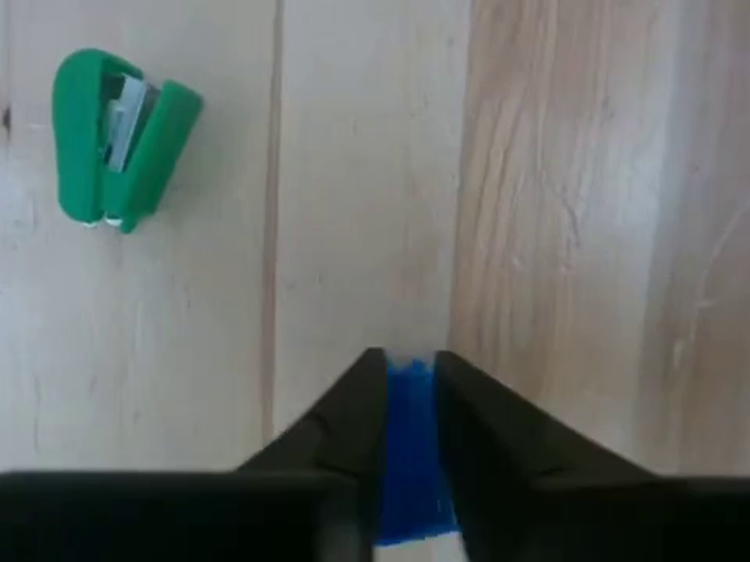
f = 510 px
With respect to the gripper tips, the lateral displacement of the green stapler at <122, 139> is 66 mm left.
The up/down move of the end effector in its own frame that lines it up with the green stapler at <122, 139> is 46 mm up.
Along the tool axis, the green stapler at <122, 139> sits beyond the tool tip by 25 mm.
